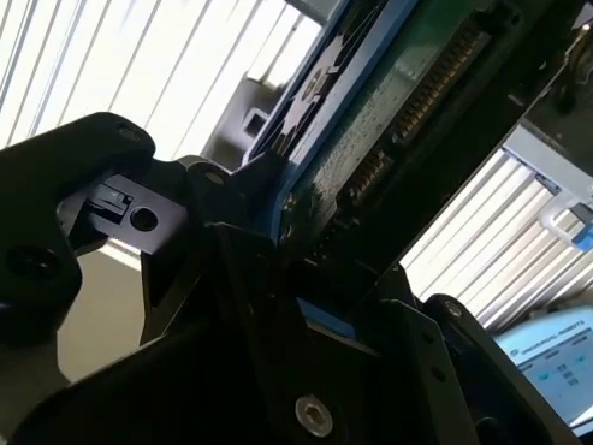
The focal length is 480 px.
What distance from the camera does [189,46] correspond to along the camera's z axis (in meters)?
0.46

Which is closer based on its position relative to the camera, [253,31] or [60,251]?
[60,251]

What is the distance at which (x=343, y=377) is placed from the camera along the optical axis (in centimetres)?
9.0

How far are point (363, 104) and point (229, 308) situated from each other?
64mm

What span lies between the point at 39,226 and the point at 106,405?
0.03m

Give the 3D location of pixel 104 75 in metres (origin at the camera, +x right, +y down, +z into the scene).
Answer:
(-0.196, -0.150, 0.474)

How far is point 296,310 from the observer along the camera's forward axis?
86mm

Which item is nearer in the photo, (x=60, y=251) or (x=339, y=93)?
(x=60, y=251)

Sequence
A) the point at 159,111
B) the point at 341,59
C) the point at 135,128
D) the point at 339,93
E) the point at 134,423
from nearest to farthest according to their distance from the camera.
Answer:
1. the point at 134,423
2. the point at 135,128
3. the point at 339,93
4. the point at 341,59
5. the point at 159,111

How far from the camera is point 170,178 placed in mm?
114

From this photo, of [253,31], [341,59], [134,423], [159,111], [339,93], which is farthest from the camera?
[159,111]

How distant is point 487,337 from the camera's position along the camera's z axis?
0.12 meters

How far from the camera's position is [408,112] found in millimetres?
101

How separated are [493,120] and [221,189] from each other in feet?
0.21

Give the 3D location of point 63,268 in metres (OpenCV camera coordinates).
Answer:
(-0.035, 0.007, 0.071)

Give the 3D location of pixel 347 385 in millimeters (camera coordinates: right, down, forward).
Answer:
(9, 30, 89)

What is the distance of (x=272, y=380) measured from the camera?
69mm

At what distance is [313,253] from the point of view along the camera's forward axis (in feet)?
0.37

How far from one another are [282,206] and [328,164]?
0.066ft

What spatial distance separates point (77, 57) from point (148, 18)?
0.09 m

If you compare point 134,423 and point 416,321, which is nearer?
point 134,423

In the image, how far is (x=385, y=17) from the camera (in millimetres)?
124
